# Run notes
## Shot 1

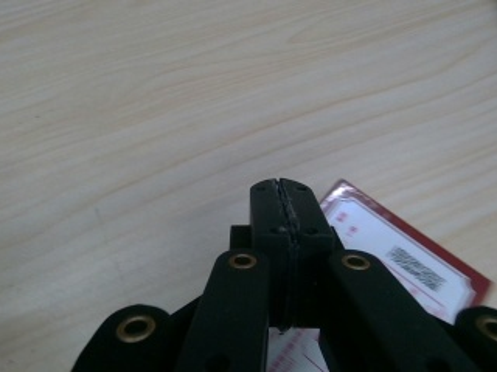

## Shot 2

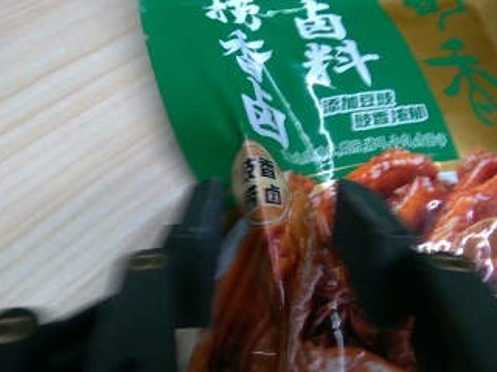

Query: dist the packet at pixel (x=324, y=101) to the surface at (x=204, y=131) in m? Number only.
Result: 0.042
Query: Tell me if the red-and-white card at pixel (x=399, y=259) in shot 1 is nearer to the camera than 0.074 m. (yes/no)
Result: No.
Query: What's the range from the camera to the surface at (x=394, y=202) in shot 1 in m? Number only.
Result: 0.149
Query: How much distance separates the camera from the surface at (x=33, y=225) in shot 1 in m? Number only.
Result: 0.141
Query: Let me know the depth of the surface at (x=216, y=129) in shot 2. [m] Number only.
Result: 0.107
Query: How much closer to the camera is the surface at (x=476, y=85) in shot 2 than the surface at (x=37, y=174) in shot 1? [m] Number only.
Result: 0.025
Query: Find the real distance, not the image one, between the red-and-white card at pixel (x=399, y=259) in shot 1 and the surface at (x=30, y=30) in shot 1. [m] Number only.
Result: 0.231
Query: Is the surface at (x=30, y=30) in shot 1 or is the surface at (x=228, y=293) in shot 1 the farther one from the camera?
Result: surface at (x=30, y=30) in shot 1
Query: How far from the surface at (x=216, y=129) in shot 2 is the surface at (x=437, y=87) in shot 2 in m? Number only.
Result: 0.083
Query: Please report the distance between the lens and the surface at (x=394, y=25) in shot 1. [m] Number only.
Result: 0.205
